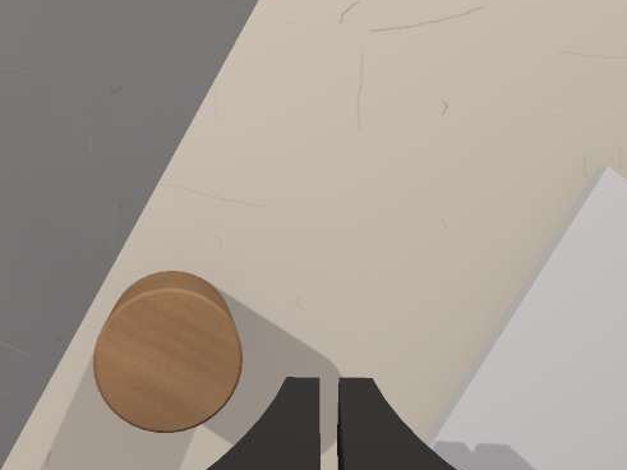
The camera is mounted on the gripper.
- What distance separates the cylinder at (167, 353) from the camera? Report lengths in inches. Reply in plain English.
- The cylinder at (167, 353) is at a depth of 6.1 in.
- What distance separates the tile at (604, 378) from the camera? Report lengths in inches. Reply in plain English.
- The tile at (604, 378) is at a depth of 8.1 in.
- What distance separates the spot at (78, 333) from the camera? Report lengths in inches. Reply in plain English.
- The spot at (78, 333) is at a depth of 7.2 in.
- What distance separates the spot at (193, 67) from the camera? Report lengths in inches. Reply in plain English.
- The spot at (193, 67) is at a depth of 7.3 in.
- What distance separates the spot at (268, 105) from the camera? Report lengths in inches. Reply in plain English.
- The spot at (268, 105) is at a depth of 7.4 in.
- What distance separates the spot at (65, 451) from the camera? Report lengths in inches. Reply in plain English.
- The spot at (65, 451) is at a depth of 7.3 in.
